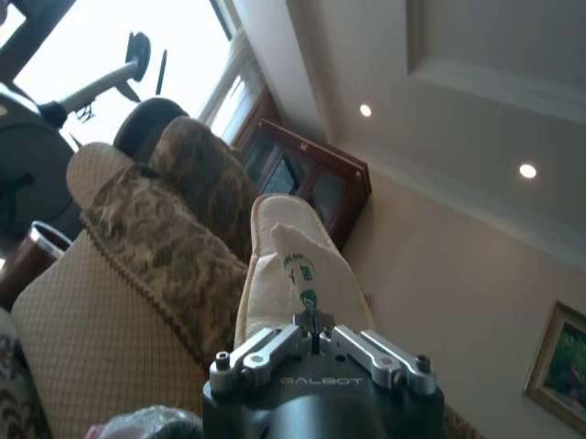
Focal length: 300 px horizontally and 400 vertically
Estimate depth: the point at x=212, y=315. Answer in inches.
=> 25.7 in or so.
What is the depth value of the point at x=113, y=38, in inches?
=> It's 105.9 in away.
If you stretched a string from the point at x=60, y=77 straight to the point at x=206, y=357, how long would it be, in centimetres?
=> roughly 282.0 cm
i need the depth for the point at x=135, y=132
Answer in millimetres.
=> I'd estimate 1157 mm.
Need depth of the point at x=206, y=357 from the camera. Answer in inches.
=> Roughly 24.6 in from the viewpoint.
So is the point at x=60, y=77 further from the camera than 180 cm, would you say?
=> yes
